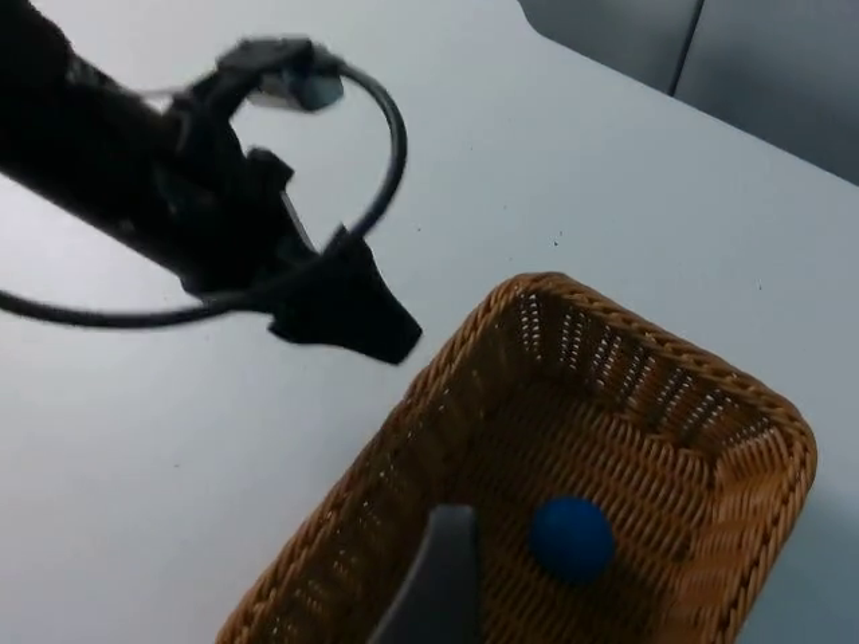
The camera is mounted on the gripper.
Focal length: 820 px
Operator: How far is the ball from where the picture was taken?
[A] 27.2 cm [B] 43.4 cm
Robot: B
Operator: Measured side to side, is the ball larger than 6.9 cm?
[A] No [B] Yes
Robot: A
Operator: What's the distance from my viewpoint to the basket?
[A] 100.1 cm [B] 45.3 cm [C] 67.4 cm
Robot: B
